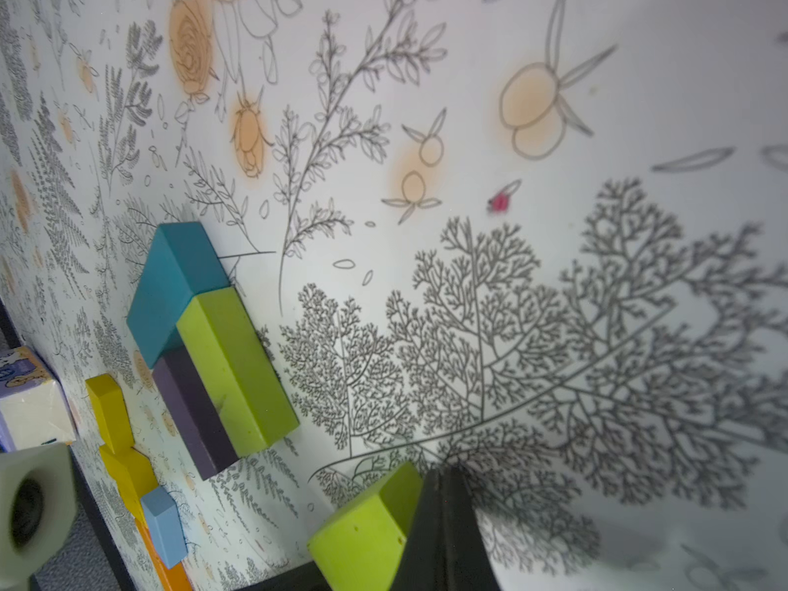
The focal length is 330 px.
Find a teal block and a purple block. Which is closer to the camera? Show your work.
Teal block: pixel (169, 285), depth ≈ 13.5 cm
Purple block: pixel (190, 413), depth ≈ 16.1 cm
Depths: 13.5 < 16.1
Closer: teal block
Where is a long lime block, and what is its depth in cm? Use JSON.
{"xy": [237, 367], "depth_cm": 12.5}
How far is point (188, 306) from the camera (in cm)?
12.9
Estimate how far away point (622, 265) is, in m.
0.060
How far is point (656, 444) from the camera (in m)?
0.065
